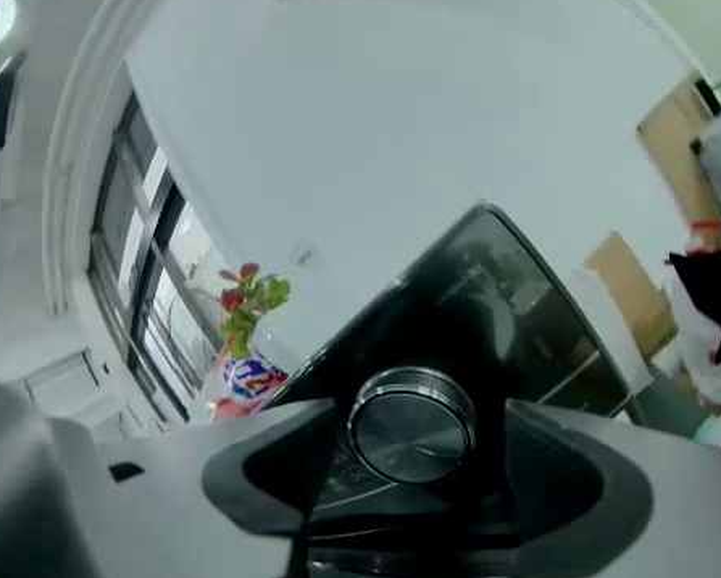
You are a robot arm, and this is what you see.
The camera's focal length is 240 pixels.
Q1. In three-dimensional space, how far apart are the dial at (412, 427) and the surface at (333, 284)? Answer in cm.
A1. About 95.7 cm.

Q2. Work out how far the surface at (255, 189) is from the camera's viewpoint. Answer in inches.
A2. Close to 43.0 in.

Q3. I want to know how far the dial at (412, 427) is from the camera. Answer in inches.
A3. Somewhere near 4.1 in.

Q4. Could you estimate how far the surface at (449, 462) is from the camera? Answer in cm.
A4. Roughly 9.9 cm from the viewpoint.

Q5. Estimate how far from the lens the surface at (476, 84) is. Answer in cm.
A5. Approximately 65.5 cm.

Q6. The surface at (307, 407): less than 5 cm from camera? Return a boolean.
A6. False

